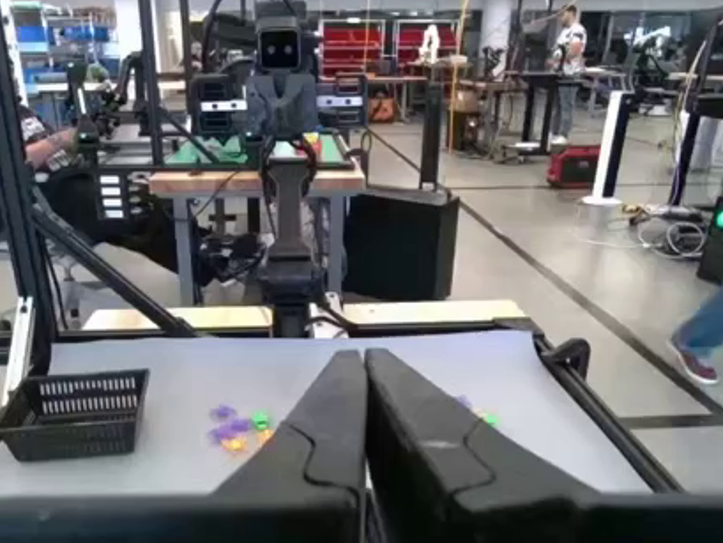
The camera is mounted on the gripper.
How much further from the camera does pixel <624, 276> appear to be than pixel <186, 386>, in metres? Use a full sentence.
Measured from the camera, pixel <624, 276> sits behind pixel <186, 386> by 2.8 m.
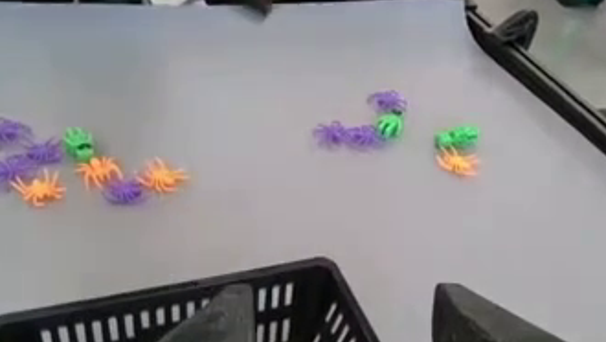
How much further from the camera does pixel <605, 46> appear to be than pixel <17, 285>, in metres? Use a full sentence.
Measured from the camera, pixel <605, 46> sits behind pixel <17, 285> by 2.6 m.
